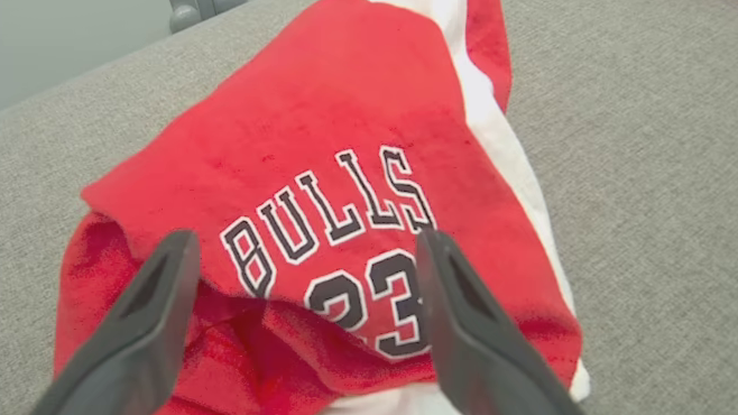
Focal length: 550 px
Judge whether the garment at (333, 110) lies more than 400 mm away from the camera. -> No.
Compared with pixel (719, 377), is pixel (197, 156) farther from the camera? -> No.
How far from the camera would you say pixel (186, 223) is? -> About 138 mm.
